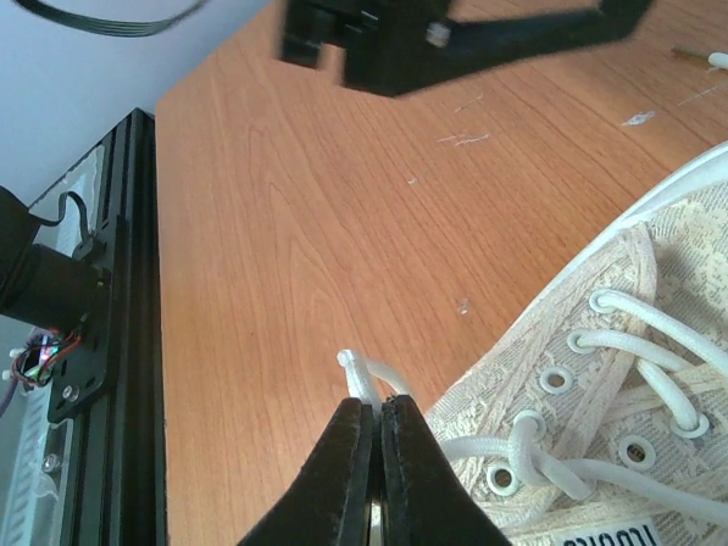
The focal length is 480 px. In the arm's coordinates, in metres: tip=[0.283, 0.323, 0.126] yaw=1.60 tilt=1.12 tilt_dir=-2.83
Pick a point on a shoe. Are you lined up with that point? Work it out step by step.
Shoe: pixel (605, 427)
Spot straight below the gripper: (457, 459)
Gap right in the picture ≈ 0.036 m
Gap up in the picture ≈ 0.007 m
Picture right, in the arm's axes = (cos(yaw), sin(yaw)) = (cos(1.60), sin(1.60)) = (-0.029, 1.000)
Picture up, in the arm's axes = (-sin(yaw), cos(yaw)) = (-1.000, -0.029)
Move = gap right × picture right + gap up × picture up = 0.036 × (-0.029, 1.000) + 0.007 × (-1.000, -0.029) = (-0.008, 0.036) m
Target = tip + move = (0.283, 0.323) + (-0.008, 0.036) = (0.275, 0.359) m
Length of the move = √((-0.008)² + 0.036²) = 0.037 m
Lined up (within 0.02 m)? 0.037 ≥ 0.02, so no
